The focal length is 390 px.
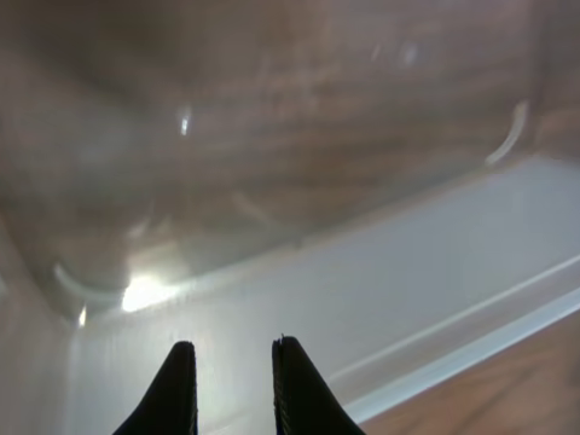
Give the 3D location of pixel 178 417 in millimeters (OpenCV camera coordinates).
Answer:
(-19, 35, 66)

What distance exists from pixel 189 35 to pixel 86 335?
0.145 meters

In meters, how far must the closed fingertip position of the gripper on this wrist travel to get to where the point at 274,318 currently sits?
0.095

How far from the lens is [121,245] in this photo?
17.6cm

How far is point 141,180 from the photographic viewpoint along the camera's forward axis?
0.172m

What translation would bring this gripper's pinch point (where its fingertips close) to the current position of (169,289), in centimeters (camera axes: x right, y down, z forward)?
(-5.0, 0.2, 9.6)

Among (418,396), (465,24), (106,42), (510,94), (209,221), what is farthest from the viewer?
(418,396)

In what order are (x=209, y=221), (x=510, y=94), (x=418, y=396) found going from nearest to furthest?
(x=209, y=221) → (x=510, y=94) → (x=418, y=396)

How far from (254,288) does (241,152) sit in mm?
68

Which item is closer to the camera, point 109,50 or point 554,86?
point 109,50

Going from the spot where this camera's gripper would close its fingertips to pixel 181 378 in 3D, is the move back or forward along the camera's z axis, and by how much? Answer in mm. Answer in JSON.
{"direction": "back", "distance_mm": 22}

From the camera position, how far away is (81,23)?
0.483 feet

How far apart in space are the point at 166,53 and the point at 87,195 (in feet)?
0.229

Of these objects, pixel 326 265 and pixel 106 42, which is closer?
pixel 106 42

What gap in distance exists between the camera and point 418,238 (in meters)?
0.220

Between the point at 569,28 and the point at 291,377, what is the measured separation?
27.7 centimetres

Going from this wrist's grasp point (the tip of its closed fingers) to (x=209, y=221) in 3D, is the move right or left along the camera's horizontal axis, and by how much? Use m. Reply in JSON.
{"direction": "left", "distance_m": 0.030}

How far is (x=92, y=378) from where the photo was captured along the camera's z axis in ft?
0.551

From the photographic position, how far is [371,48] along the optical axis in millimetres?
199

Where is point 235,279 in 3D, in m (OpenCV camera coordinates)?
(-0.029, 0.032, 0.201)

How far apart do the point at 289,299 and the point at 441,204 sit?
0.357 ft

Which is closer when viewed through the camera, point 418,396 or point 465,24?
point 465,24

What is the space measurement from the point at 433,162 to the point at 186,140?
0.141m

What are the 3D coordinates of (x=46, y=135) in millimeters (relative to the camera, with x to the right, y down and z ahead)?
(-100, -34, 152)

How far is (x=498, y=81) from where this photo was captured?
0.236 metres

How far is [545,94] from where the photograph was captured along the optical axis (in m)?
0.253

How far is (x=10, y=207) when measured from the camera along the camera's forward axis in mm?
154
